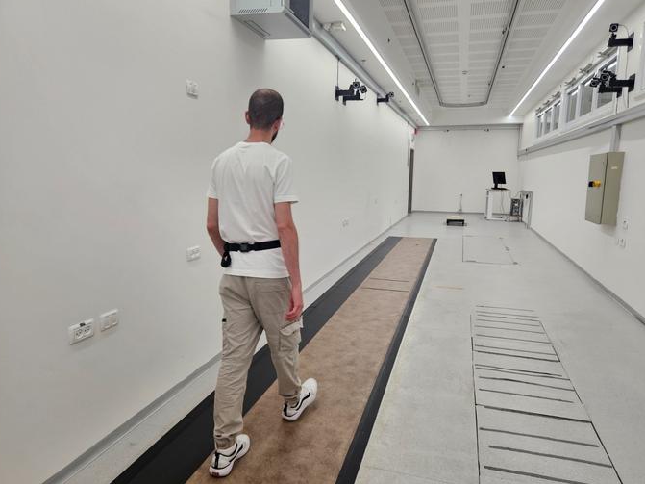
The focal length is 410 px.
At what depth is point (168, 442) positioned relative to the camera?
2.07m

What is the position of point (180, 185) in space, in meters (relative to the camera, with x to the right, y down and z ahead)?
(-0.85, -0.34, 2.48)

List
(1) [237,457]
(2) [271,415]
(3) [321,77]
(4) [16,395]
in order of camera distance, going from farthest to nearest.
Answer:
(3) [321,77] > (2) [271,415] > (1) [237,457] > (4) [16,395]

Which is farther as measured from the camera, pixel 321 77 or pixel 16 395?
pixel 321 77

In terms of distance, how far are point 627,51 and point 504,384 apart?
159 inches

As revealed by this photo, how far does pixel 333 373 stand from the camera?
2763 mm

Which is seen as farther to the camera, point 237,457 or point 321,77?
point 321,77

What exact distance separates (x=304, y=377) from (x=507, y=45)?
18.4 feet

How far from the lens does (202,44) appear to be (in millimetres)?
2594

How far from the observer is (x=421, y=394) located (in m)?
2.53

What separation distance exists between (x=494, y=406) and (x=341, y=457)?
1.02 m

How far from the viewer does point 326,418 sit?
7.41 feet

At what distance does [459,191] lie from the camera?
546 inches

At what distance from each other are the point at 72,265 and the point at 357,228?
17.1ft

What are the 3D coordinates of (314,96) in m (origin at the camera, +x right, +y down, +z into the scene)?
(-0.08, -1.60, 4.56)

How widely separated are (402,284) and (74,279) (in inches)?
151

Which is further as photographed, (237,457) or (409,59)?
(409,59)

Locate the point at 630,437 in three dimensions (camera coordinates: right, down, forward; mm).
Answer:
(1584, 1005, 2122)

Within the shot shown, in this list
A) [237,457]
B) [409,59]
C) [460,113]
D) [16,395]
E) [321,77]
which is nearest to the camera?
[16,395]

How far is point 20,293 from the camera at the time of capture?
1.61m

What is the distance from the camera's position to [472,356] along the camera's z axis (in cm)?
306

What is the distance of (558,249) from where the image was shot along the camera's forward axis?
7023 mm

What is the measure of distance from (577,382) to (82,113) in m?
3.22
